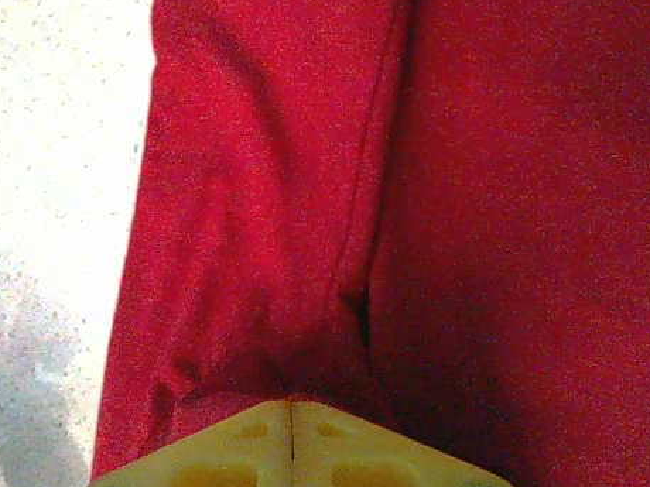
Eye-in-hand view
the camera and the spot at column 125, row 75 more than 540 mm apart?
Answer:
no
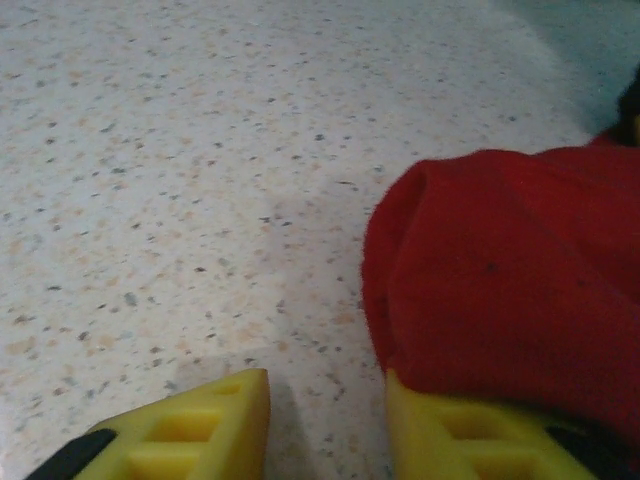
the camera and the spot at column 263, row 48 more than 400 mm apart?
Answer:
no
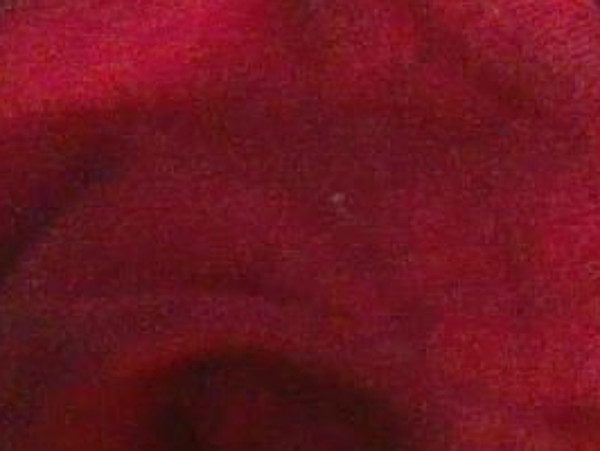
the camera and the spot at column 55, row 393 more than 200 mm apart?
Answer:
no
